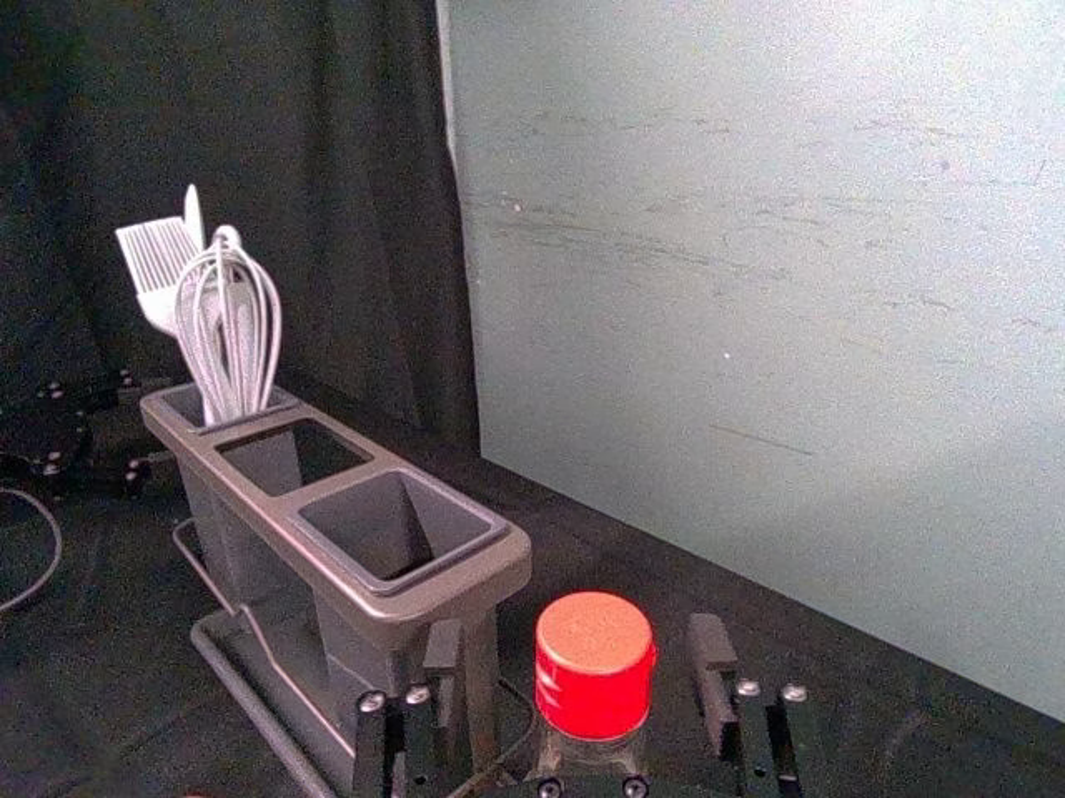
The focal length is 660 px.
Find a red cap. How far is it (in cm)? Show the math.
Location: (596, 652)
Endpoints: (595, 592), (595, 738)
Size in the image = 738 - 592 = 146 px
Actual size ≈ 3.6 cm
Distance = focal length · actual size / size in the image = 660 · 3.6 / 146 = 16.3 cm
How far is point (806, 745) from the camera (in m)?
0.119
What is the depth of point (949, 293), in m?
0.575
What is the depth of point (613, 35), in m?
0.717
